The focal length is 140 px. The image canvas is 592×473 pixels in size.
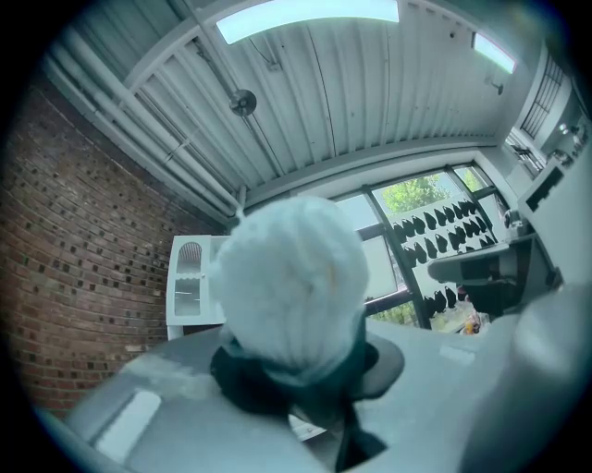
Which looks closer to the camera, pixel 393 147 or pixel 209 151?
pixel 209 151

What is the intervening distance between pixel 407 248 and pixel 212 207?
2396mm

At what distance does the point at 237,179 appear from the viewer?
1718 millimetres

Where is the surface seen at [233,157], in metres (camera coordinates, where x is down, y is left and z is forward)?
(-0.955, 0.770, 1.414)

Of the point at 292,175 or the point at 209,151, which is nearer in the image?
the point at 209,151

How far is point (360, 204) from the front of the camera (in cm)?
183.9

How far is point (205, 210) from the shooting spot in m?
1.560

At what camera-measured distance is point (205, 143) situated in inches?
46.15

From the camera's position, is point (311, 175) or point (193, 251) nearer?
point (193, 251)

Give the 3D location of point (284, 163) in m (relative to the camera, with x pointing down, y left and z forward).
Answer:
(-0.970, 0.190, 1.650)

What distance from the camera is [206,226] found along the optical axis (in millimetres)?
1561

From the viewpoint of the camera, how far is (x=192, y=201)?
138.8 centimetres

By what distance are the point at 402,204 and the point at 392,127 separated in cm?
103.0

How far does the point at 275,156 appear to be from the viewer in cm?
153.7

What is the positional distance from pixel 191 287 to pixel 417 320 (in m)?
2.144

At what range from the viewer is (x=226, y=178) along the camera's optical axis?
1.631m

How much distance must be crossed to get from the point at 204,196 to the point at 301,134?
4.177 feet

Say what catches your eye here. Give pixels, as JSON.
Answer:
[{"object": "pack", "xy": [291, 278]}]
